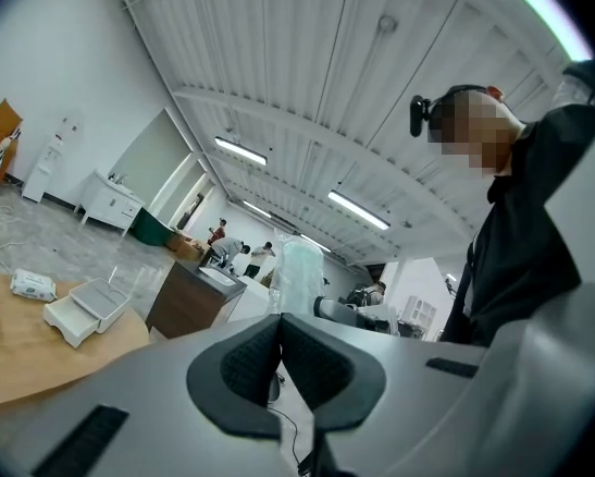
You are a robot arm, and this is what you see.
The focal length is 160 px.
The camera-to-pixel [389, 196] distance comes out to 8.3 ft.
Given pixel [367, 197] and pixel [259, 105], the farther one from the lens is pixel [367, 197].
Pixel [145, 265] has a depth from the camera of 6.5 ft.
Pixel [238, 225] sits 17.3 ft from the camera.
